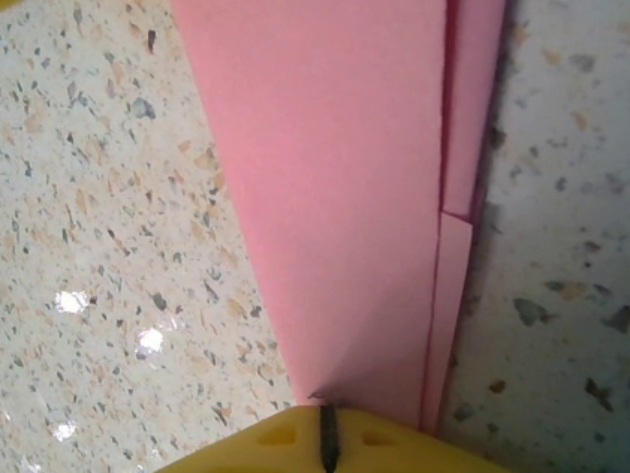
From the camera's viewpoint, the farther of the spot at x=576, y=86 and the spot at x=362, y=358 is the spot at x=362, y=358.
The spot at x=36, y=409 has a depth from the camera of 6.3 in.
The spot at x=246, y=139 has a depth from the camera of 3.4 in.
